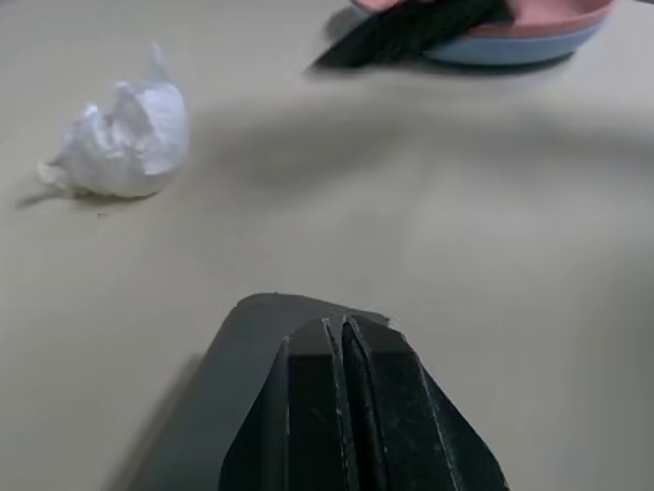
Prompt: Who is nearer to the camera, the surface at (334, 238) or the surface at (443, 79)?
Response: In the comparison between the surface at (334, 238) and the surface at (443, 79), the closer to the camera is the surface at (334, 238).

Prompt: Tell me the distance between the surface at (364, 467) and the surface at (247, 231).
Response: The surface at (247, 231) lies at a distance from the surface at (364, 467) of about 19.5 cm.

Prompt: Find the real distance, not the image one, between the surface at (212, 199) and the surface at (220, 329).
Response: Going straight from the surface at (212, 199) to the surface at (220, 329) covers 8.9 cm.

